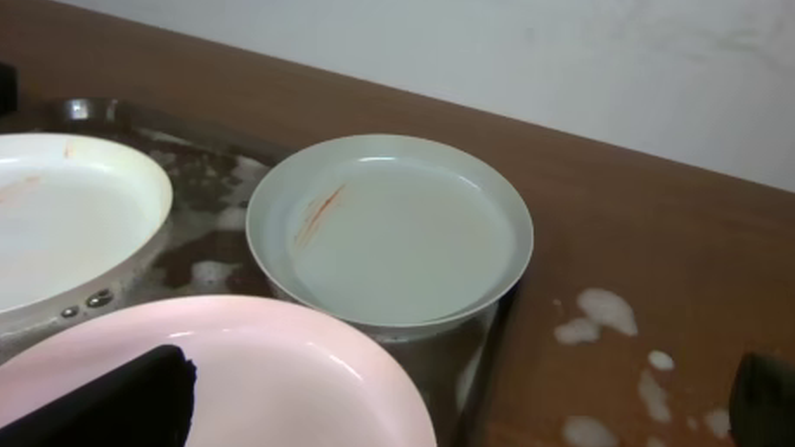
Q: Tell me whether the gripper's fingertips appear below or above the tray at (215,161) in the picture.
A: The gripper's fingertips appear below the tray at (215,161) in the picture.
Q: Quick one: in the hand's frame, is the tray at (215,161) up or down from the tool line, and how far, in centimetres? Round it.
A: Move the gripper 11 centimetres down.
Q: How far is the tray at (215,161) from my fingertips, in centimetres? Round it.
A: Around 40 centimetres to the tray at (215,161).
